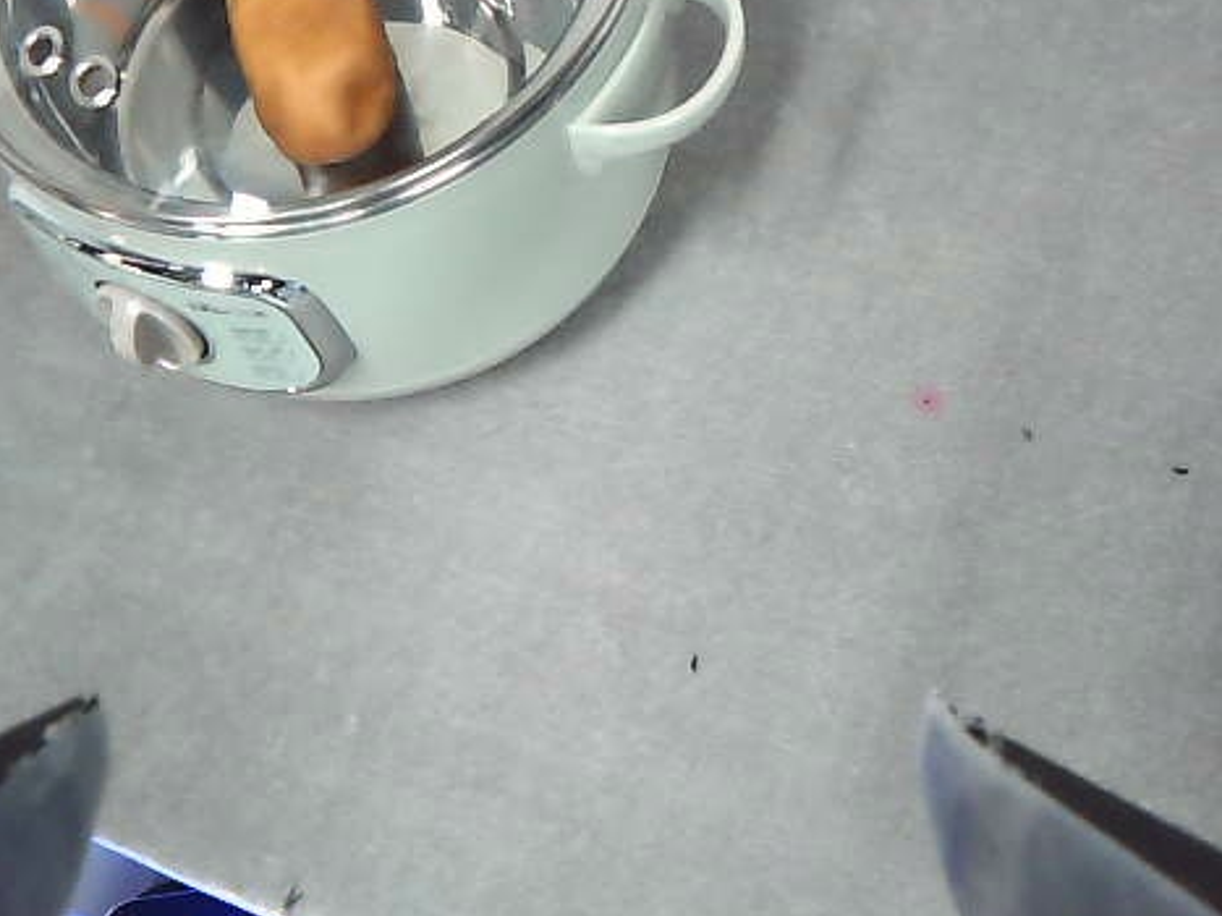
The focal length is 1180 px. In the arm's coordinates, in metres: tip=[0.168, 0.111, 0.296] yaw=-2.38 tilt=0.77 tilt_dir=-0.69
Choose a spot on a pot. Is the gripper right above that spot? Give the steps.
Pot: at (231, 268)
Where the gripper would land: (627, 900)
Gap right in the image ≈ -0.112 m
Gap up in the image ≈ 0.174 m
Image right, in the arm's axes = (cos(yaw), sin(yaw)) = (cos(-2.38), sin(-2.38)) = (-0.724, -0.690)
Image up, in the arm's axes = (-sin(yaw), cos(yaw)) = (0.690, -0.724)
Move = gap right * image right + gap up * image up = -0.112 * (-0.724, -0.690) + 0.174 * (0.690, -0.724) = (0.201, -0.049) m
Goal = tip + move = (0.168, 0.111) + (0.201, -0.049) = (0.369, 0.062) m
Length of the move = sqrt(0.201^2 + (-0.049)^2) = 0.207 m
Lined up (within 0.02 m)? 0.207 >= 0.02, so no
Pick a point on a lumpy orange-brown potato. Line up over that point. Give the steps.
Lumpy orange-brown potato: at (312, 45)
Where the gripper would land: (627, 900)
Gap right in the image ≈ -0.095 m
Gap up in the image ≈ 0.263 m
Image right, in the arm's axes = (cos(yaw), sin(yaw)) = (cos(-2.38), sin(-2.38)) = (-0.724, -0.690)
Image up, in the arm's axes = (-sin(yaw), cos(yaw)) = (0.690, -0.724)
Move = gap right * image right + gap up * image up = -0.095 * (-0.724, -0.690) + 0.263 * (0.690, -0.724) = (0.250, -0.125) m
Goal = tip + move = (0.168, 0.111) + (0.250, -0.125) = (0.418, -0.014) m
Length of the move = sqrt(0.250^2 + (-0.125)^2) = 0.280 m
Lined up already (within 0.02 m)? 0.280 >= 0.02, so no
